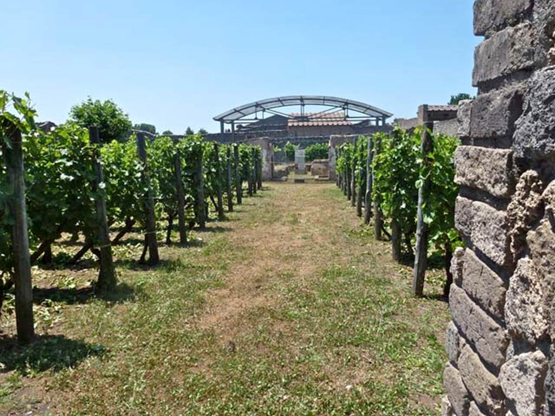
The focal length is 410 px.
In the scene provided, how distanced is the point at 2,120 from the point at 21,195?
2.33 ft

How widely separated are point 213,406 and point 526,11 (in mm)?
3102

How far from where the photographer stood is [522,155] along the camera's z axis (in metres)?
1.55

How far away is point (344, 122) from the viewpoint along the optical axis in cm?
3597

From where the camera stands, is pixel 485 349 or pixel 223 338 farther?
pixel 223 338

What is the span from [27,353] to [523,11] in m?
4.57

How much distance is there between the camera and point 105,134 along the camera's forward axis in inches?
1021

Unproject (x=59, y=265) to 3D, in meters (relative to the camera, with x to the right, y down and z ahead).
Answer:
(-3.67, 0.97, 6.88)

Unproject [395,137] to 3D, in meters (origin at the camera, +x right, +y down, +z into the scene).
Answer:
(2.14, -1.28, 7.42)

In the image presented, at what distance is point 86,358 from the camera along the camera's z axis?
12.4 feet

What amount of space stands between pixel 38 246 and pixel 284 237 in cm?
475

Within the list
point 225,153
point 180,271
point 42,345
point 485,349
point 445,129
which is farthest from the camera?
point 225,153

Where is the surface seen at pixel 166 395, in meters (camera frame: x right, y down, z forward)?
(-0.89, 1.49, 3.25)

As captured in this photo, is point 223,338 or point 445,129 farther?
point 445,129

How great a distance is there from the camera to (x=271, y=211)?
42.9ft

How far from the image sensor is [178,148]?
954 cm

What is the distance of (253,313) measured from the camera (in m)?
4.84

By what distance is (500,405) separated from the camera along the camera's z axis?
5.74 feet

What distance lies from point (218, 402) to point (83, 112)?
2645cm

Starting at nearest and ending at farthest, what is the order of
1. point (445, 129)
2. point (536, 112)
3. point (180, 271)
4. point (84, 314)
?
point (536, 112)
point (84, 314)
point (180, 271)
point (445, 129)

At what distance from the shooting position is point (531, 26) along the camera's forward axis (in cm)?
157

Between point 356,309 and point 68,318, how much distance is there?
3382mm

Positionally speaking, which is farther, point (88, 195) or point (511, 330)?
point (88, 195)
